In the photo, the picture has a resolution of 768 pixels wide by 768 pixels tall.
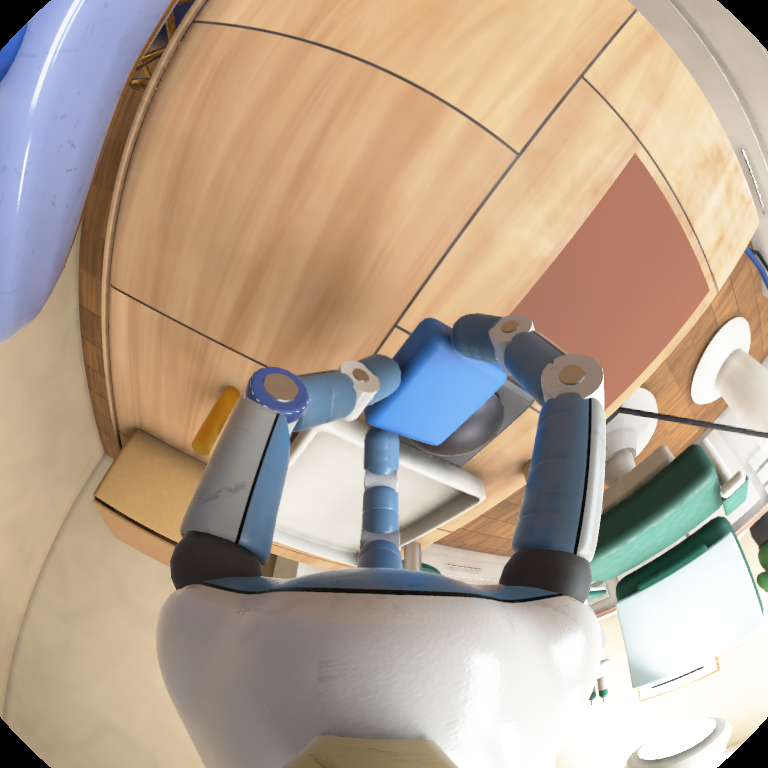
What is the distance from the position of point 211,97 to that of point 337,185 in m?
0.12

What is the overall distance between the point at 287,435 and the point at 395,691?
0.208ft

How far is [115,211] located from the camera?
0.16m

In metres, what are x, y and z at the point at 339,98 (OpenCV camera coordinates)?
(-0.028, -0.180, 0.132)

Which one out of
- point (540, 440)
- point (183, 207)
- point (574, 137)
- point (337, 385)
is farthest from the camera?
point (183, 207)

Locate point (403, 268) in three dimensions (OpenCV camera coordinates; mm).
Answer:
(14, -81, 205)

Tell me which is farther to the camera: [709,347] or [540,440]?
[709,347]

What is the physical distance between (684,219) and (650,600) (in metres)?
1.79

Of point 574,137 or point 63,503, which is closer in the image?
point 574,137

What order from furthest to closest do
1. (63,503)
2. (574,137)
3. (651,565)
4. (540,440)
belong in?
(63,503), (651,565), (574,137), (540,440)

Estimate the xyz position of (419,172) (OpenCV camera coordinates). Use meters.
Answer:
(0.023, -0.136, 0.164)

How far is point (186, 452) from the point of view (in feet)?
1.14

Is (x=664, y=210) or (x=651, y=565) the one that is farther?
(x=651, y=565)

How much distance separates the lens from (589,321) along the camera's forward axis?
220 mm

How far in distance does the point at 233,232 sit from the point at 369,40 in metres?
0.17

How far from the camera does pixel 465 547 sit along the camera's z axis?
2.30 metres

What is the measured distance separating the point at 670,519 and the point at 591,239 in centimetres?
120.3

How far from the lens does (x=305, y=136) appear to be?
0.15 meters

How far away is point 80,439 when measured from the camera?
1.38 m

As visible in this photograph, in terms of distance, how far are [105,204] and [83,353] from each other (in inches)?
37.83

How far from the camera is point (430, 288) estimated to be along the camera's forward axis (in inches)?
8.41

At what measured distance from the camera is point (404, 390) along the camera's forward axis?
134 mm

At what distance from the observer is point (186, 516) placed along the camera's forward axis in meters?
0.05
